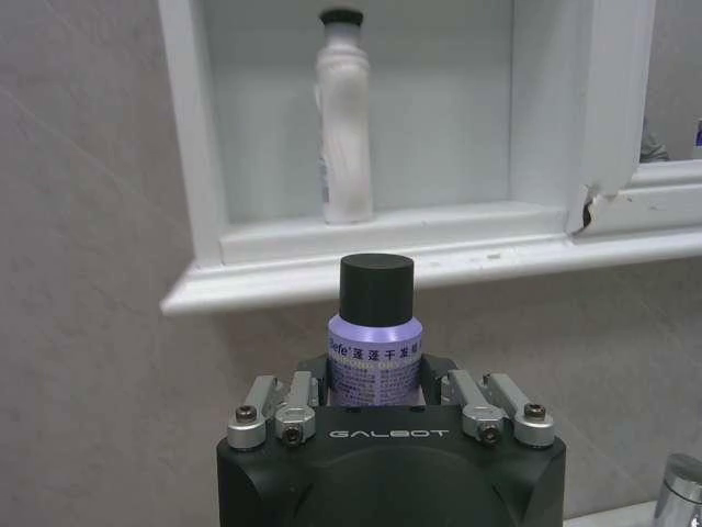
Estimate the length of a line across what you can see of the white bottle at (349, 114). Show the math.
Actual span ≈ 3.3 cm
Edges: (320, 116), (367, 114)
Span in the image = √((367 − 320)² + (116 − 114)²) = 47 px
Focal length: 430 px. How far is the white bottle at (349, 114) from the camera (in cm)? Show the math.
Distance from the camera = focal length × actual span ÷ span in the image = 430 × 3.3 ÷ 47 = 30.2 cm
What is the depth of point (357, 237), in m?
0.303
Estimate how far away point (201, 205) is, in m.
0.277
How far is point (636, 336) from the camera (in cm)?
48.7
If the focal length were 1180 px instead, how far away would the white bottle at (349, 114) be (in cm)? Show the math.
Distance from the camera = focal length × actual span ÷ span in the image = 1180 × 3.3 ÷ 47 = 82.9 cm
